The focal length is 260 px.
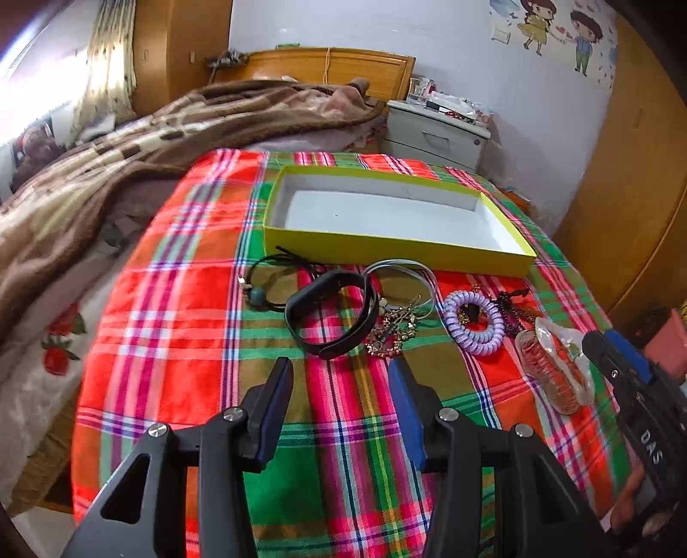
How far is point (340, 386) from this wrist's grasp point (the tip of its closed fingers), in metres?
0.028

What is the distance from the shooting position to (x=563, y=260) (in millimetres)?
301

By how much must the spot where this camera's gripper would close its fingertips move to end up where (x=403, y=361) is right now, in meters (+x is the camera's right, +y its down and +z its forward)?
(0.029, -0.005, -0.018)

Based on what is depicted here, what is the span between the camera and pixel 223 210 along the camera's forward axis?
0.859ft

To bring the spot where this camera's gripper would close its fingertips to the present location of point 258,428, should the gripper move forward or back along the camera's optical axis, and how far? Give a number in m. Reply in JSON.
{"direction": "back", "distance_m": 0.058}

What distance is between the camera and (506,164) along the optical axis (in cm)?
98.1

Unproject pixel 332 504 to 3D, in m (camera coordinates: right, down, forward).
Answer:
(-0.004, 0.105, 0.102)

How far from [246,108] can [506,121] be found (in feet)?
4.027

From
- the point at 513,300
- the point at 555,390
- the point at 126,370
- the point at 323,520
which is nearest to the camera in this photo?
the point at 323,520

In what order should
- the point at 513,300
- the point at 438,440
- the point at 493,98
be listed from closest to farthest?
the point at 438,440, the point at 513,300, the point at 493,98

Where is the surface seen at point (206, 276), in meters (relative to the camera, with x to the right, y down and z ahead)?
(-0.106, -0.015, 0.192)

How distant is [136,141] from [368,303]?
0.905 m

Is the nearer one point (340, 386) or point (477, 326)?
point (340, 386)

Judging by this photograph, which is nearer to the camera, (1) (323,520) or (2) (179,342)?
(1) (323,520)

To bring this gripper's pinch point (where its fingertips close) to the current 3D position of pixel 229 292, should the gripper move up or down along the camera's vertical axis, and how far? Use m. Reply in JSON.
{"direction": "up", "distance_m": 0.037}

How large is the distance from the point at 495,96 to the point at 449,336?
141.7 centimetres

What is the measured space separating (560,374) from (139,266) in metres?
0.368

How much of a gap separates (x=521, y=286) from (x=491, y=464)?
243 mm

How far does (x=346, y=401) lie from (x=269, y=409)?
0.234 feet

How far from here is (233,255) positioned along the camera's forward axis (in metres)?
0.213

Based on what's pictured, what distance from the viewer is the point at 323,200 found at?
293 mm

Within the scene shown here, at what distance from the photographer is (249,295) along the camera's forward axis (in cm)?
17.8

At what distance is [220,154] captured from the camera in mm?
363

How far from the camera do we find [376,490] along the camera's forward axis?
11.0 cm

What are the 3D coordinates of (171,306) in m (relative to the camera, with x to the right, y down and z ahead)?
(-0.125, 0.008, 0.168)

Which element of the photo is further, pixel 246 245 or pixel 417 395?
pixel 246 245

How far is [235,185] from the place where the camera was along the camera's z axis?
11.85 inches
